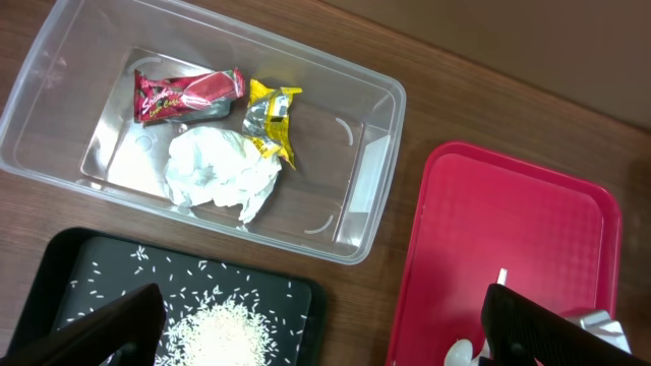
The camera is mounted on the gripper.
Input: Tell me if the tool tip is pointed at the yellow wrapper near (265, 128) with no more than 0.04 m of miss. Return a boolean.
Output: False
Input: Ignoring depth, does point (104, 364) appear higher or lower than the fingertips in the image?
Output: Lower
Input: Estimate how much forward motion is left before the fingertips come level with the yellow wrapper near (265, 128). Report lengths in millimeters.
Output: 269 mm
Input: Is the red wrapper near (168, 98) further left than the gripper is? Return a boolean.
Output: True
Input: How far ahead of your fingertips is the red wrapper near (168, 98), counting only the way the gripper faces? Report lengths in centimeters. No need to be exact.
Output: 28 cm
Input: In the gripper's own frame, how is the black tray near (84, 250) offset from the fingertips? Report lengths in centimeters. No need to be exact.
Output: Left: 25 cm / down: 14 cm / forward: 20 cm
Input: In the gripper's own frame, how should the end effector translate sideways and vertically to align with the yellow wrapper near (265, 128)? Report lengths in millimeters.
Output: Left: 64 mm / down: 30 mm
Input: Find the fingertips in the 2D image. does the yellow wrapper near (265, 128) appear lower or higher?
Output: Higher
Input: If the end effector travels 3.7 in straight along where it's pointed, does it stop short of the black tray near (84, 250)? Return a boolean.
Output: True
